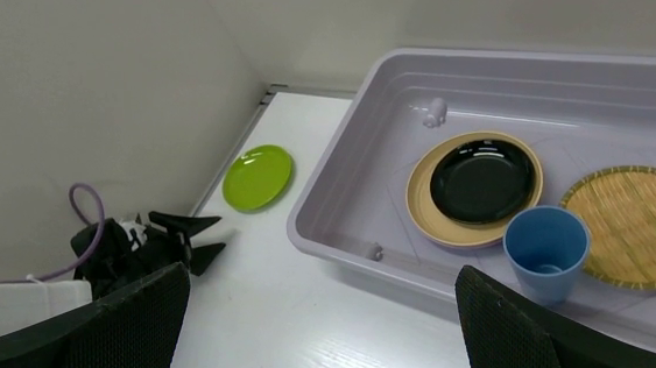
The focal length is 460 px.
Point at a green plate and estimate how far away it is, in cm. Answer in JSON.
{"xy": [260, 172], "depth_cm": 90.1}
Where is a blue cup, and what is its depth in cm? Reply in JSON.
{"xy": [547, 239], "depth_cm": 54.7}
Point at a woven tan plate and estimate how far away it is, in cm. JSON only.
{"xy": [451, 233], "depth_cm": 67.0}
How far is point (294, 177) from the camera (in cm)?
87.1
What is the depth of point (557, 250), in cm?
55.1
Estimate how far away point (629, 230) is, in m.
0.58
